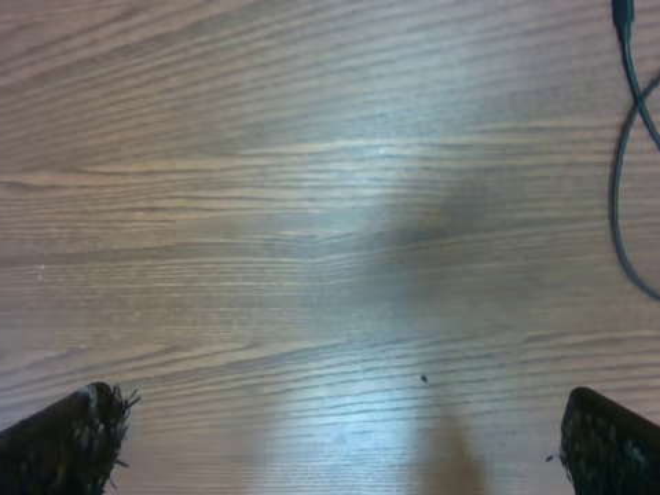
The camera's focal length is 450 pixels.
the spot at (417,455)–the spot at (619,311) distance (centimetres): 20.6
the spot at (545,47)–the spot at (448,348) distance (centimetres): 23.9
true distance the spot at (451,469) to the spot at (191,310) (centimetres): 26.7
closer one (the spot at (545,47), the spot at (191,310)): spot at (545,47)
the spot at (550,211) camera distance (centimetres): 33.0
